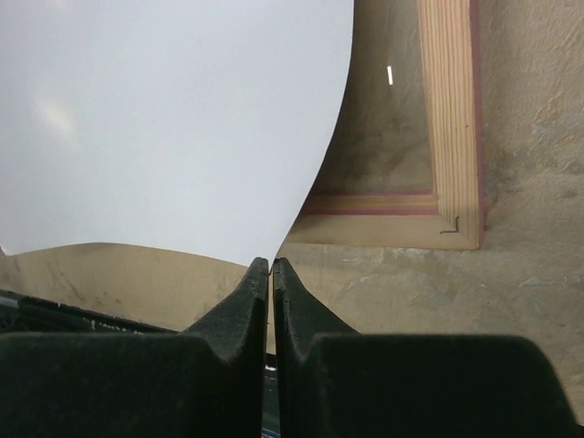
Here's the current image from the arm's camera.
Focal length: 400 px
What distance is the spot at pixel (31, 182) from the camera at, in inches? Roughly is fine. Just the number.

11

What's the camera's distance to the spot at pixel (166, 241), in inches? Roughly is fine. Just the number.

10

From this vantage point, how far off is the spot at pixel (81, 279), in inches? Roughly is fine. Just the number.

15

